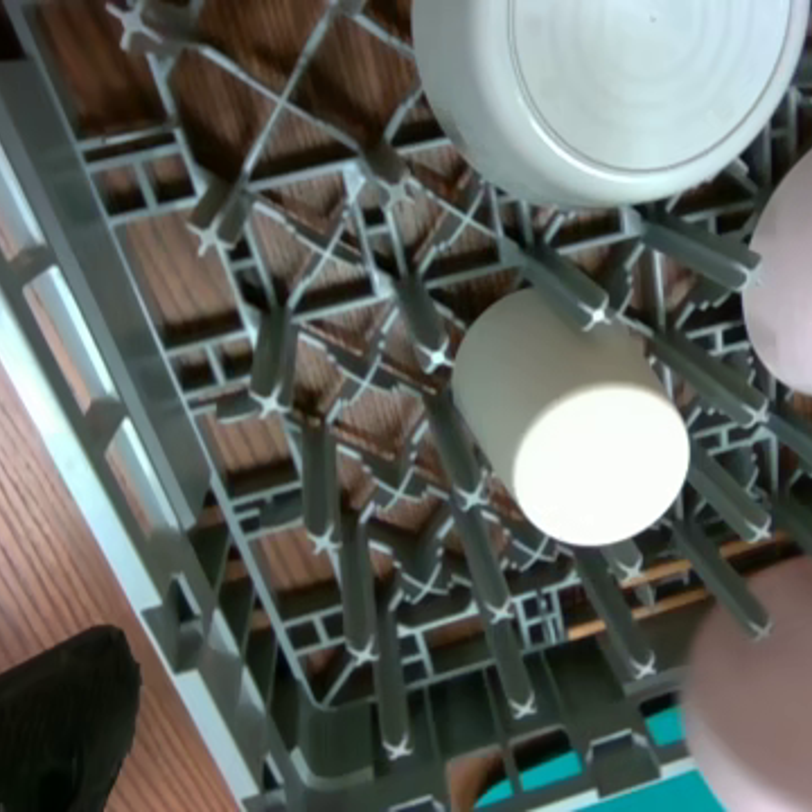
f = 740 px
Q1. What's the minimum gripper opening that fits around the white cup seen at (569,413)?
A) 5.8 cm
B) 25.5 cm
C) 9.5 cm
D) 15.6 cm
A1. A)

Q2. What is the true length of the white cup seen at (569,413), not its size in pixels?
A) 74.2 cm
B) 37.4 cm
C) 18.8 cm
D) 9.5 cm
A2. D)

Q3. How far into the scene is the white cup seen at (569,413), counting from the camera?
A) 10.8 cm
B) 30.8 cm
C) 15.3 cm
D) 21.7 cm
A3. D)

